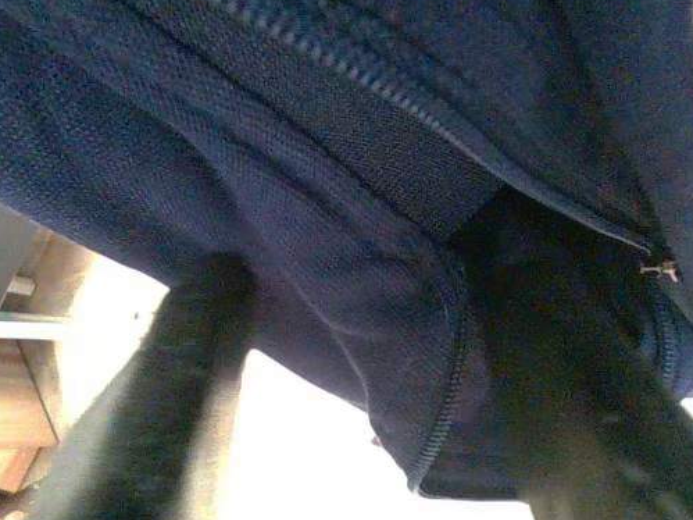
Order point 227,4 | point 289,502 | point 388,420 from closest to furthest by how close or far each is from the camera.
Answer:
point 227,4 < point 388,420 < point 289,502

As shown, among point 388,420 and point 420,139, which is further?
point 388,420

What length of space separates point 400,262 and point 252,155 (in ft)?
0.10

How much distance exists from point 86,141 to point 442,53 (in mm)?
52

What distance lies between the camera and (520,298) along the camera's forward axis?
0.09 m

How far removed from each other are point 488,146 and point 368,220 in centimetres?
2.1

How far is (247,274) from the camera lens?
0.10m

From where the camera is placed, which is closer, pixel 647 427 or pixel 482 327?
pixel 647 427

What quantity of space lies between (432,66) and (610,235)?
49 millimetres

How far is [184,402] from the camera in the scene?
6.2 cm

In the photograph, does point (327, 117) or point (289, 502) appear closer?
point (327, 117)

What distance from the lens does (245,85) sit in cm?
6.8

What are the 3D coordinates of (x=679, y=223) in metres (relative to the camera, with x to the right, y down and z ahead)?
(0.050, -0.005, 0.084)

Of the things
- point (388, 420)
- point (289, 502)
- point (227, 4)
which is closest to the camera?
point (227, 4)

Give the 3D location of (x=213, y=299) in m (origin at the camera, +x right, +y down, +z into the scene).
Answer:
(-0.022, 0.007, 0.090)

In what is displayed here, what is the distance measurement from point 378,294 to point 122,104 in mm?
49

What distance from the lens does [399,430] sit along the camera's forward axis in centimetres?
10.4

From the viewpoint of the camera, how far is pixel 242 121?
0.07 meters

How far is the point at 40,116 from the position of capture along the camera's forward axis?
75 mm

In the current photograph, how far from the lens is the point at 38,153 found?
7.8 centimetres

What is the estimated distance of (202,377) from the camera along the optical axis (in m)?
0.07

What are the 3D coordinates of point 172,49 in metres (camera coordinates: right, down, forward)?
(-0.020, -0.024, 0.063)

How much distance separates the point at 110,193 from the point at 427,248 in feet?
0.17
